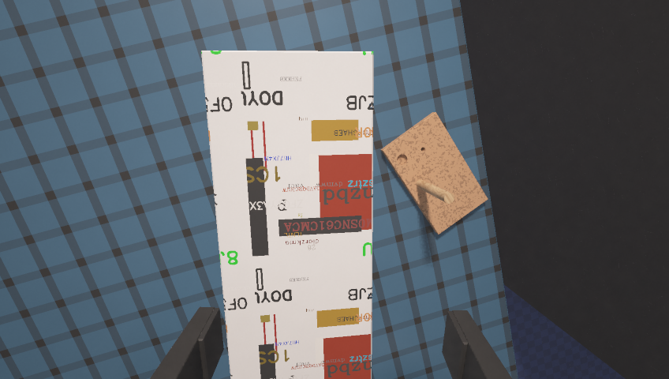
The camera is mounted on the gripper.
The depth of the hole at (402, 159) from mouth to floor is 0.004 metres.
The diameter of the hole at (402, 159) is 0.011 metres.
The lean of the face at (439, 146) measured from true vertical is 90 deg.
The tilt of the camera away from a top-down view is 14 deg.
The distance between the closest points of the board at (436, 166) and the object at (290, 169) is 0.044 metres.
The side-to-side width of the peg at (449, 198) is 0.009 metres.
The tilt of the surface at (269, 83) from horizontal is 0 deg.
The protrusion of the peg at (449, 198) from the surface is 0.064 metres.
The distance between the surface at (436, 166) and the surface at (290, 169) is 0.204 metres.
